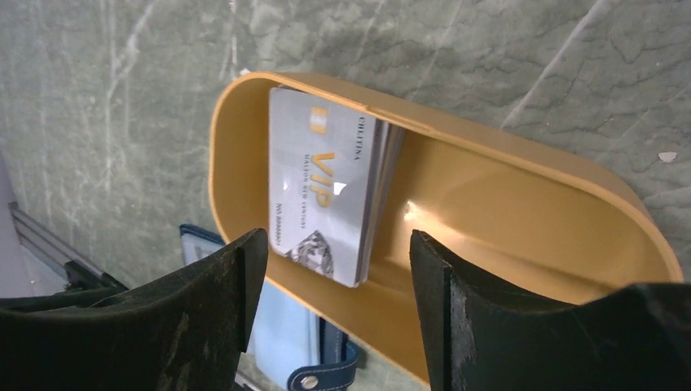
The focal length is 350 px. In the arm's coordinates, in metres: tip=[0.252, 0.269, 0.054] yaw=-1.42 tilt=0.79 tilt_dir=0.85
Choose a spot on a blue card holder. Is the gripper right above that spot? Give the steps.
Blue card holder: pixel (303, 350)
Where the gripper would land: (354, 228)
Offset right in the image: about -0.055 m
Offset up in the image: about -0.107 m
Image right, in the arm's axes = (cos(yaw), sin(yaw)) = (cos(-1.42), sin(-1.42)) = (0.150, -0.989)
Image up, in the arm's axes = (-sin(yaw), cos(yaw)) = (0.989, 0.150)
Move = offset right * image right + offset up * image up = -0.055 * (0.150, -0.989) + (-0.107) * (0.989, 0.150) = (-0.114, 0.038) m
New position = tip + move = (0.252, 0.269) + (-0.114, 0.038) = (0.138, 0.307) m
Distance to move = sqrt((-0.114)^2 + 0.038^2) = 0.120 m
Lined up (within 0.02 m)? 0.120 >= 0.02, so no
